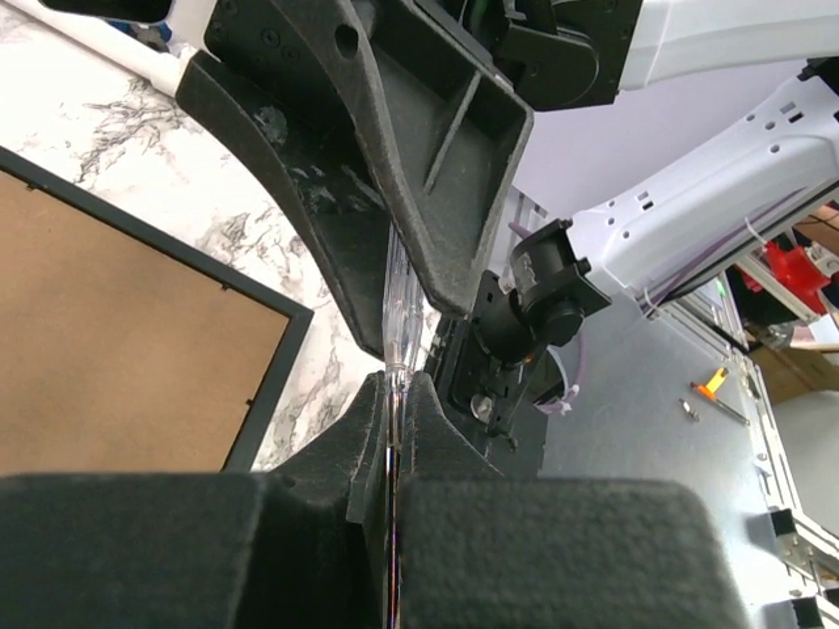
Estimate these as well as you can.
* **left/right shift for the brown backing board near (x=135, y=361):** left 18 centimetres
* **end effector to the brown backing board near (x=135, y=361) axial:** 11 centimetres
